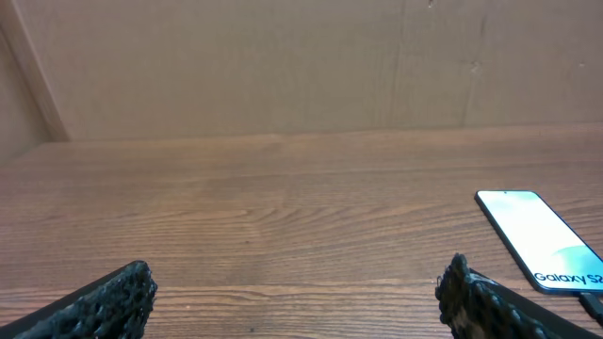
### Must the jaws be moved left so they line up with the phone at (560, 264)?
No

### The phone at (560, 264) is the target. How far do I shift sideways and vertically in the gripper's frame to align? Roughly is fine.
Right 0.25 metres, down 0.14 metres

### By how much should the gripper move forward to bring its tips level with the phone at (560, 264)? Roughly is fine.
Approx. 0.15 metres

